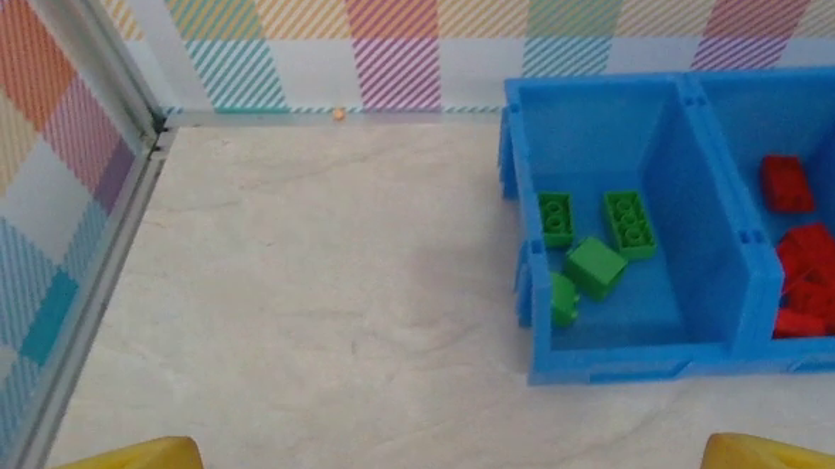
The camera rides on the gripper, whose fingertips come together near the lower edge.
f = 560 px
> L/R offset to the small green plastic lego brick located at 593,264 from the tips? I need it in meters. No need to be exact.
right 0.12
> If the end effector travels 0.2 metres straight along where it's pointed, does it stop short of the small green plastic lego brick located at 593,264?
yes
> Say whether the blue plastic tray located at 678,139 is less than 0.2 metres from the pincer tips.
no
